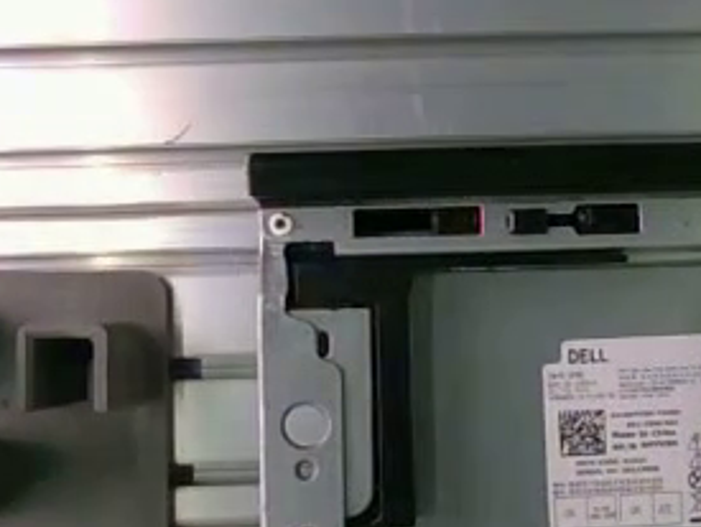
I'd like the distance from the camera to the spot at pixel (574, 507).
1. 21.6 centimetres
2. 11.8 centimetres
1
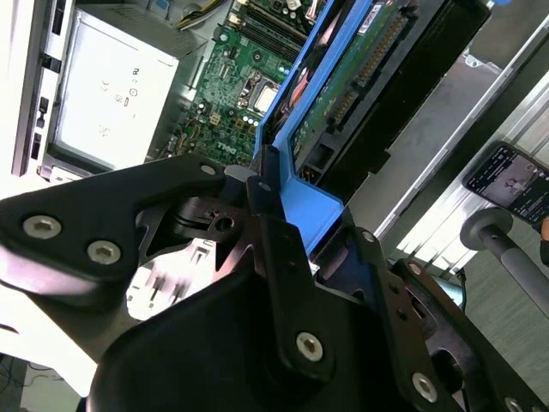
I'd like the distance from the camera to the spot at pixel (460, 202).
1. 28.3 centimetres
2. 15.3 centimetres
3. 8.3 centimetres
4. 52.2 centimetres
4
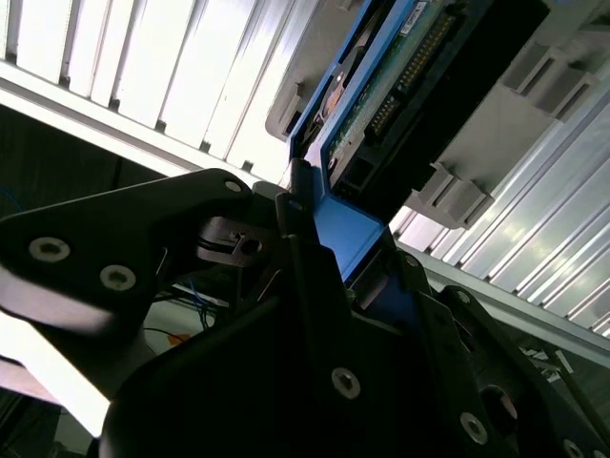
I'd like the distance from the camera to the spot at pixel (270, 297).
1. 1.9 centimetres
2. 4.0 centimetres
3. 8.7 centimetres
3
